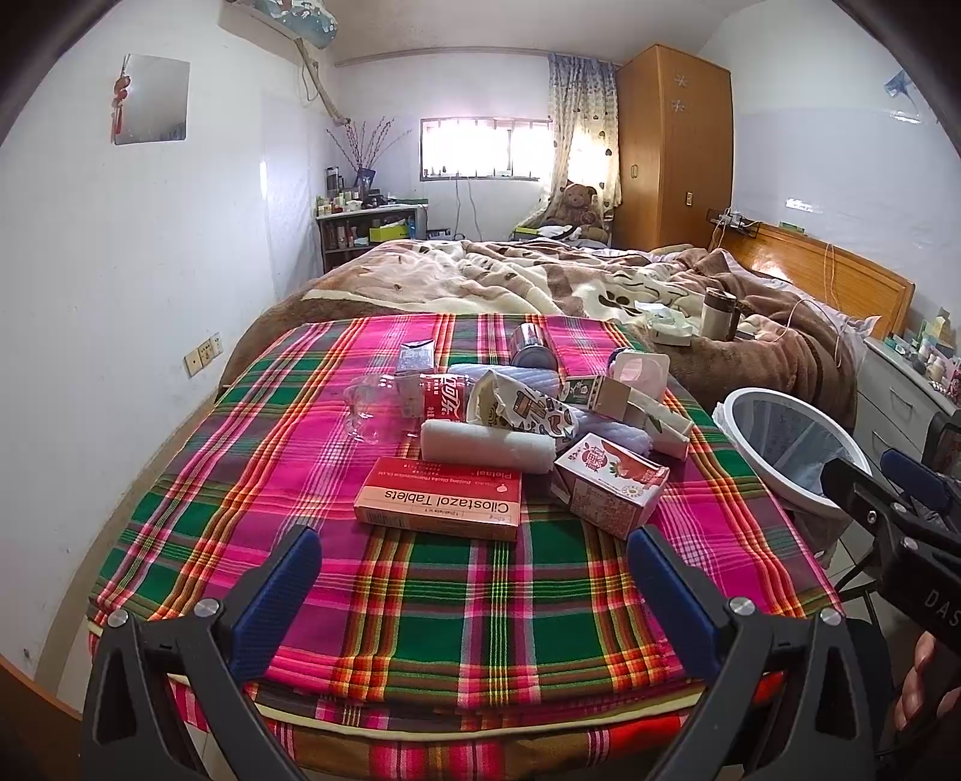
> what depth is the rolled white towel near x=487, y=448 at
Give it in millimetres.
266 millimetres
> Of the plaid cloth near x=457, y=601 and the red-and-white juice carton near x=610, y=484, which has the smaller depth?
The plaid cloth
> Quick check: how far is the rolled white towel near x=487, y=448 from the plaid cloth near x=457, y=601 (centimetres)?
11.2 centimetres
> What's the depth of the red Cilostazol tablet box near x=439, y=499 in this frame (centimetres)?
24.1 centimetres
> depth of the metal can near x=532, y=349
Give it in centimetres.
37.8 centimetres
